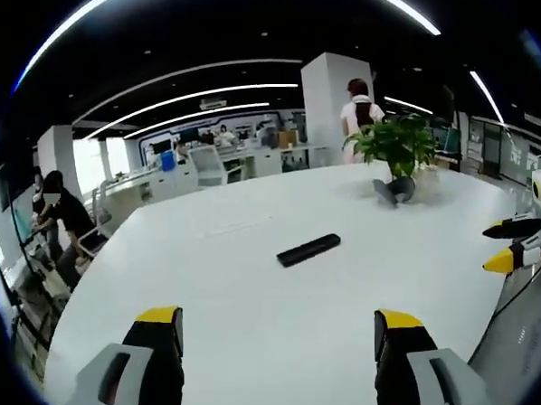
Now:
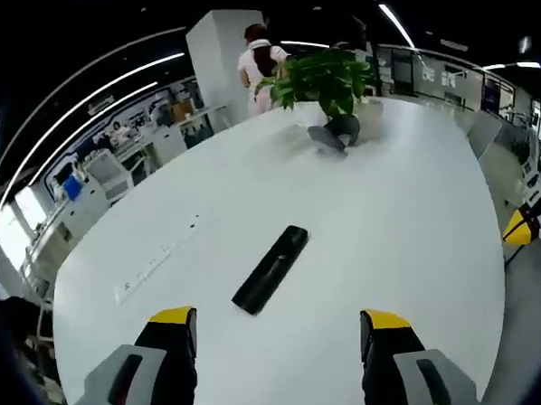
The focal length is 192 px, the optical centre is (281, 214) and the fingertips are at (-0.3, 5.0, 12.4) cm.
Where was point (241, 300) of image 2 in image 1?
[281, 257]
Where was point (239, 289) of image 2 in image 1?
[283, 252]
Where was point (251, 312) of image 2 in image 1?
[285, 265]
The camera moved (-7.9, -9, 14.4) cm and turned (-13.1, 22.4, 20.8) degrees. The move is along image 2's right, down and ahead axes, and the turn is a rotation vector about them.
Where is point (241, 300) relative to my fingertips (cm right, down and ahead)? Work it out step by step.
Same point in image 1: (281, 257)
Lens distortion: too large to triangulate
Estimated depth ≈ 22.9 cm
Right of the camera ≈ -5.2 cm
Down from the camera ≈ 11.2 cm
Offset = (right, down, depth) - fingertips = (-5.2, 11.2, 22.9) - (-0.3, 5.0, 12.4) = (-4.9, 6.2, 10.5) cm
Is that point where the fingertips would close? no
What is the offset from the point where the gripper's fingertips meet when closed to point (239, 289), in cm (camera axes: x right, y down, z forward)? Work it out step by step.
Same point in image 1: (283, 252)
Lens distortion: too large to triangulate
Estimated depth ≈ 24.2 cm
Right of the camera ≈ -5.7 cm
Down from the camera ≈ 10.2 cm
Offset = (right, down, depth) - fingertips = (-5.7, 10.2, 24.2) - (-0.3, 5.0, 12.4) = (-5.4, 5.2, 11.8) cm
Is that point where the fingertips would close? no
